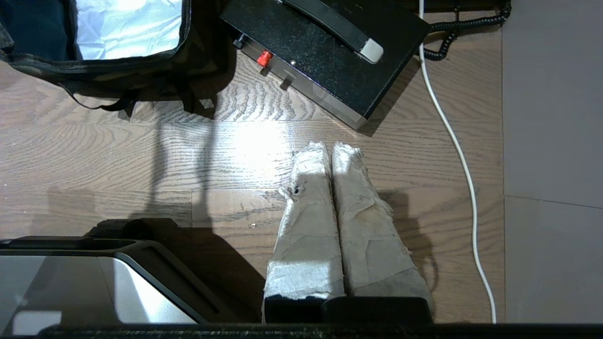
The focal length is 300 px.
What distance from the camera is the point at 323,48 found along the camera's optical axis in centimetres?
42.8

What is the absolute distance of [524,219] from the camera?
0.51 m

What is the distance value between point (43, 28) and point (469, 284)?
889 mm

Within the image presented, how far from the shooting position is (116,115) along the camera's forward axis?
1.934 ft

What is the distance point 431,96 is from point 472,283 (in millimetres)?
367

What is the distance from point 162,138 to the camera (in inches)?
23.16

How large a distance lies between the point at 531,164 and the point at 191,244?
2.022 feet

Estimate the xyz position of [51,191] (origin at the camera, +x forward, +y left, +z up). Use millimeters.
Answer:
(601, 503, -40)

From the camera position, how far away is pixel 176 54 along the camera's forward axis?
43.2 centimetres

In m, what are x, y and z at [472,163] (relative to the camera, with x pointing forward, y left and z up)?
(0.564, -0.316, 0.015)

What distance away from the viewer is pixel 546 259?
0.46 metres

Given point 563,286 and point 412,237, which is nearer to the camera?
point 563,286

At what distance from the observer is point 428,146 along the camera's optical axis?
567mm

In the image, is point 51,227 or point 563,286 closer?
point 563,286

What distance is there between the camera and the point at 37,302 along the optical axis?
350 millimetres

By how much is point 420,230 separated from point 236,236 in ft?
1.16

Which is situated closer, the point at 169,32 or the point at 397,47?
the point at 397,47

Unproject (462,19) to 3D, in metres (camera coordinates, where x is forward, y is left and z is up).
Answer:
(0.551, -0.292, 0.279)

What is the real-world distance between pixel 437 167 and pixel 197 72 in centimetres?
46.6

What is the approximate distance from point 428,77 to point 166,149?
51.4 cm

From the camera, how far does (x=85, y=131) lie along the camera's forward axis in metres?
0.59
